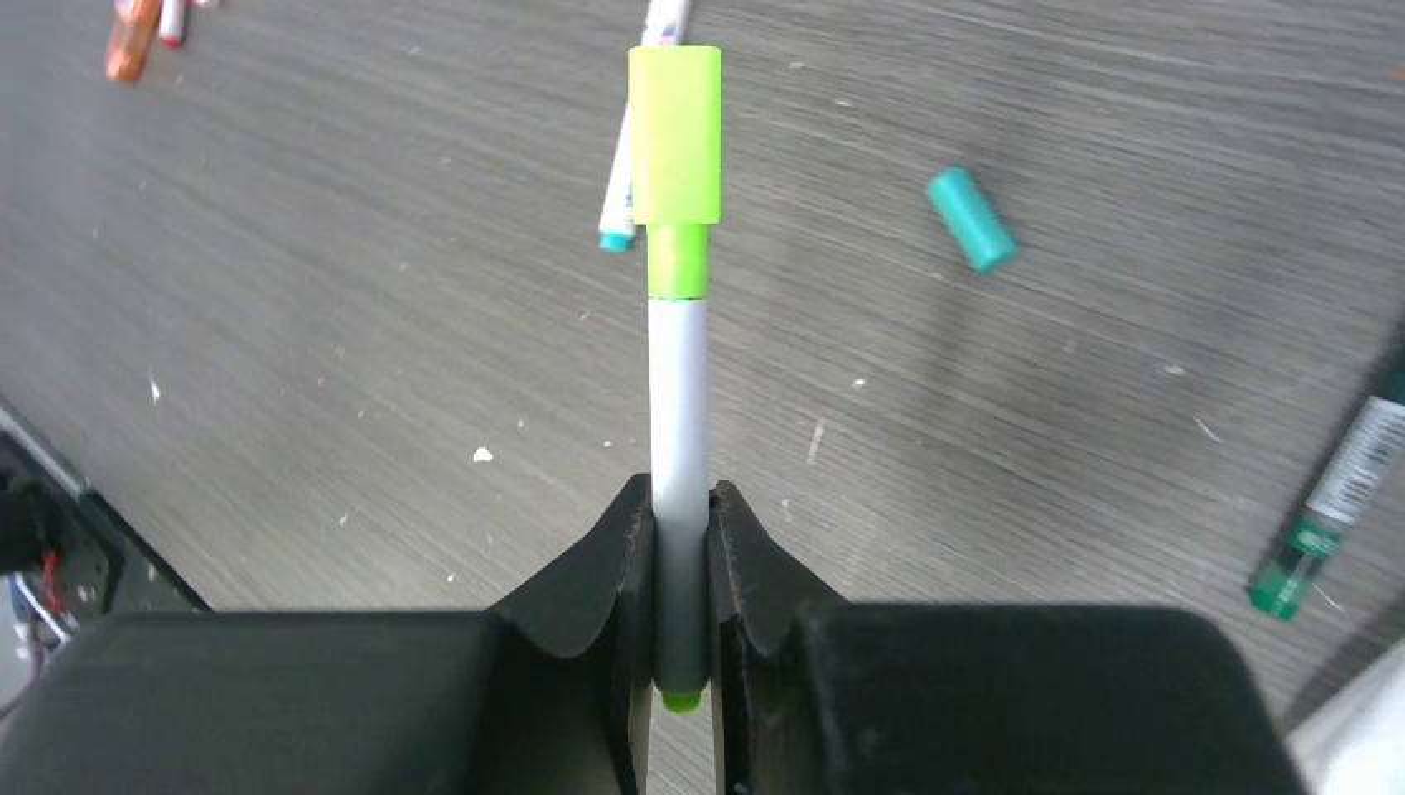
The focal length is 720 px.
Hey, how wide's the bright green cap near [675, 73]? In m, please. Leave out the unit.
0.013
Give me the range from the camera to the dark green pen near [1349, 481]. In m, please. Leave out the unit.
0.169
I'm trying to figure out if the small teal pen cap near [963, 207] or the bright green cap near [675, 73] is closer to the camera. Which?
bright green cap
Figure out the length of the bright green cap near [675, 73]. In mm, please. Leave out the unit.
23
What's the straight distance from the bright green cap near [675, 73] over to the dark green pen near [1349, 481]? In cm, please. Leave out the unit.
18.5
